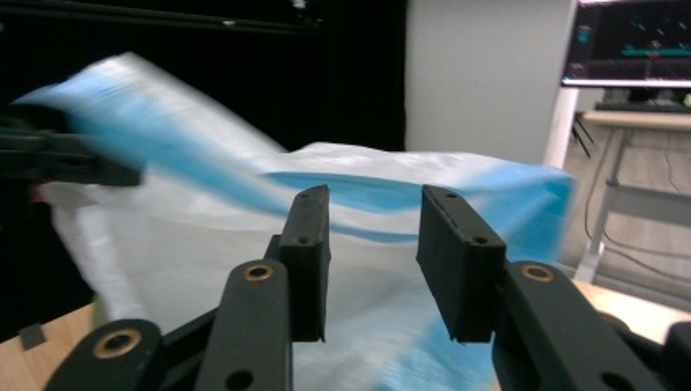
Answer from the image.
From where the picture was taken, point (659,294) is about 1.46 meters away.
Point (499,51) has a depth from the camera of 1.63 meters.
The segment joining point (448,136) and point (673,163) has a length of 2.72 meters.
